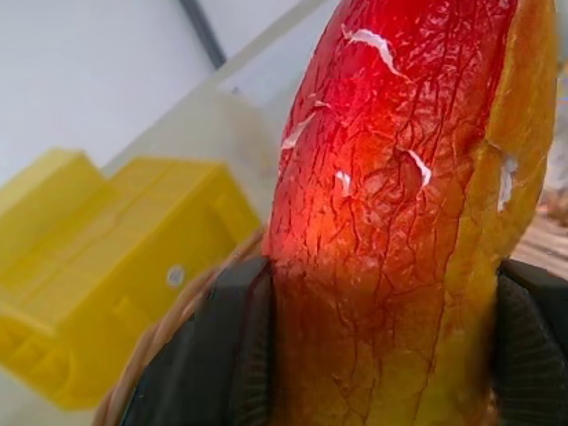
Q: Say the depth of the spot at pixel [476, 126]. In cm, please.
A: 7.6 centimeters.
Q: Which is closer to where the photo was taken from, the spot at pixel [146, 254] or the spot at pixel [428, 361]?
A: The spot at pixel [428, 361].
Q: Find the depth of the spot at pixel [440, 290]. In cm, please.
A: 7.7 centimeters.
Q: Estimate the distance between the camera and the spot at pixel [155, 283]. In cm, please.
A: 34.6 centimeters.
Q: Seen from the camera, which is farther off, the spot at pixel [357, 222] or the spot at pixel [2, 286]?
A: The spot at pixel [2, 286].
Q: Let me check the distance from the spot at pixel [357, 222] to the spot at pixel [2, 286]. In cm, please.
A: 36.8 centimeters.
